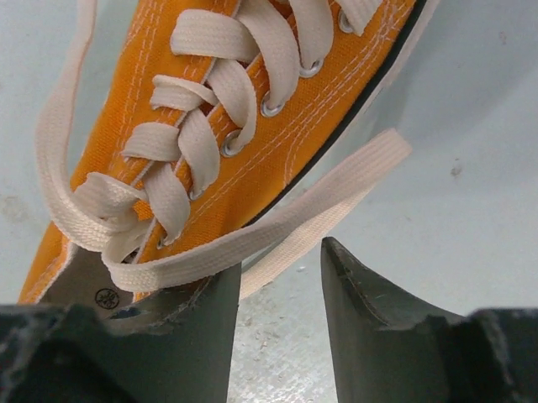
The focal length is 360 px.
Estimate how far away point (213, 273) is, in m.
0.101
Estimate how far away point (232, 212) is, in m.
0.125
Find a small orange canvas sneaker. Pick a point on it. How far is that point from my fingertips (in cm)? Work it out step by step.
Where the fingertips would meet: at (279, 245), depth: about 14.9 cm
Small orange canvas sneaker: at (255, 79), depth: about 9.6 cm
Forward = object depth - fingertip depth = 9.6 - 14.9 = -5.3 cm
Right of the fingertips: about -0.6 cm
Down from the fingertips: about -5.1 cm
Straight-line distance = sqrt(forward^2 + right^2 + down^2) = sqrt((-5.3)^2 + (-0.6)^2 + (-5.1)^2) = 7.4 cm
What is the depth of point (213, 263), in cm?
10.0
